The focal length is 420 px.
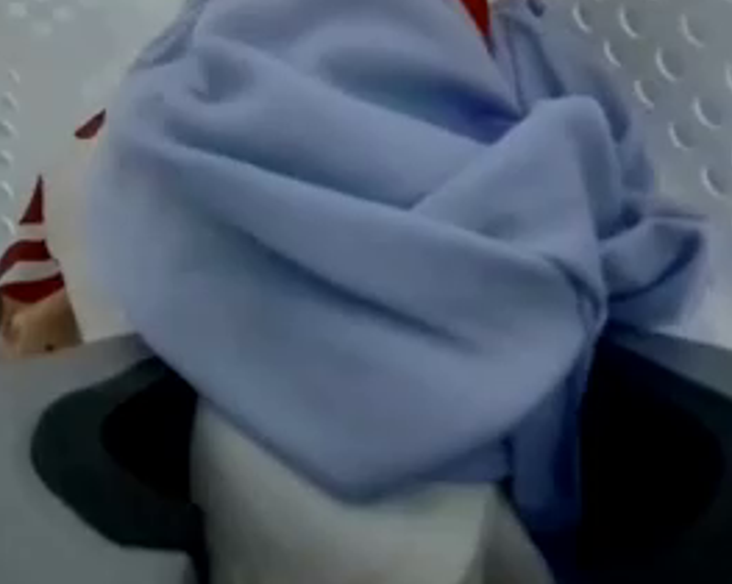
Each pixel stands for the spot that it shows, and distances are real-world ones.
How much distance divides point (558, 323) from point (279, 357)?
0.173 ft

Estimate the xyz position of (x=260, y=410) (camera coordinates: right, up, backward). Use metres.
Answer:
(-0.020, -0.023, -0.086)

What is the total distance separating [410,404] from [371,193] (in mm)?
40

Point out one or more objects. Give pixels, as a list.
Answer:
- bunched light blue cloth (360,221)

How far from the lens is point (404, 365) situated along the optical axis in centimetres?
8.1

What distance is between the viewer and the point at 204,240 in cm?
8.3

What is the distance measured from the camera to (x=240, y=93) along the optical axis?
0.078 meters

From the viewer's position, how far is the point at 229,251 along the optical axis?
8.2 centimetres

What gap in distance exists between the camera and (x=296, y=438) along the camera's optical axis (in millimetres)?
85

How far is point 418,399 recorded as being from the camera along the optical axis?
82mm

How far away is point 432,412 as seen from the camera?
3.21 inches

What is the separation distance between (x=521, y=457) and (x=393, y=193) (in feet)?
0.213

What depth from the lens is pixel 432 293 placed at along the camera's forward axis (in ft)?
0.256

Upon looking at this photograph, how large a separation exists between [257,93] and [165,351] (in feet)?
0.186

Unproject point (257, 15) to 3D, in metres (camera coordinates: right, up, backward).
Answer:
(-0.026, 0.060, -0.079)
